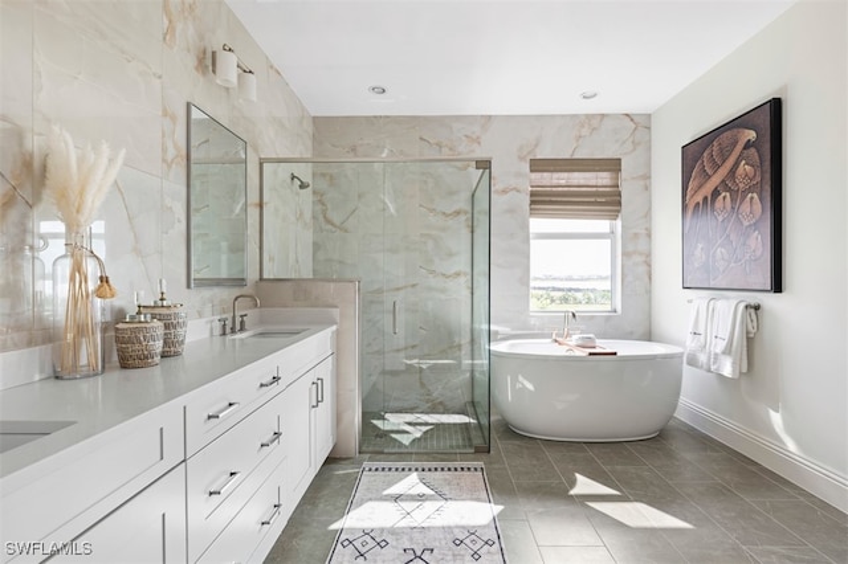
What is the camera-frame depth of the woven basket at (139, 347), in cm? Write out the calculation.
Edge pixels: (115, 344), (163, 344)
True size across the view ~ 15.0 cm
Size in pixels = 163 - 115 = 48 px
Focal length ~ 500 px
Distance = focal length * true size / size in pixels = 500 * 15.0 / 48 = 156.2 cm
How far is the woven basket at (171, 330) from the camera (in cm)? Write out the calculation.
Edge pixels: (163, 304), (163, 358)
True size across the view ~ 19.6 cm
Size in pixels = 358 - 304 = 54 px
Distance = focal length * true size / size in pixels = 500 * 19.6 / 54 = 181.5 cm
